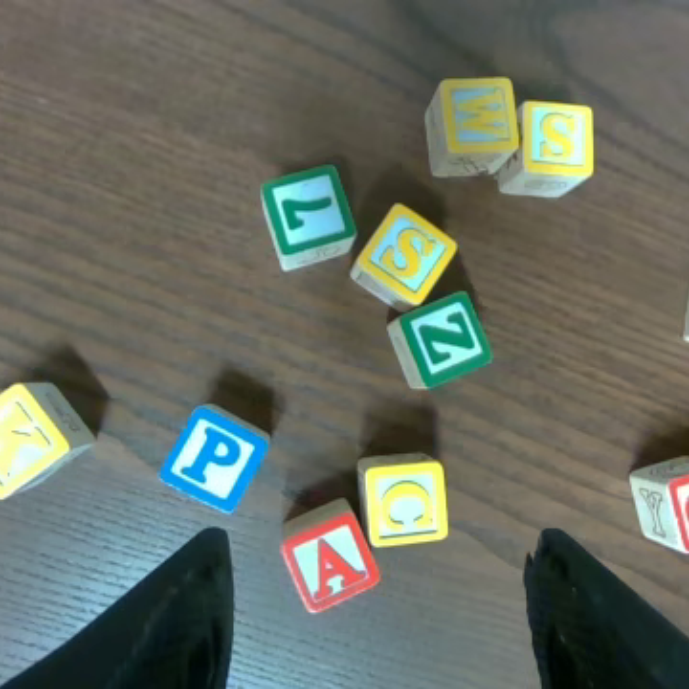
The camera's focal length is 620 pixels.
- How much more forward travel do the fingers need to be level with the block seen at 23,433? Report lengths in cm. Leave out the unit.
= 10.9
- left or right of the gripper, the block seen at 23,433?
= left
- Given the gripper's current pointing direction, how far ahead of the fingertips is the yellow cube seen at 402,490? Report lengths in cm. Leave out the unit.
= 11.5
- Must the end effector translate rightward to align with the yellow cube seen at 402,490? True or false?
= True
